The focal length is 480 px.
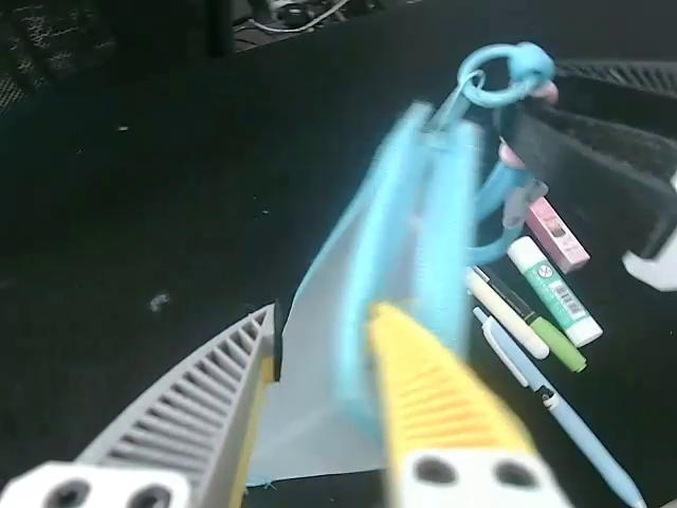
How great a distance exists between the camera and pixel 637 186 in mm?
146

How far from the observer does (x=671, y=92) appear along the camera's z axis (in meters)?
0.187
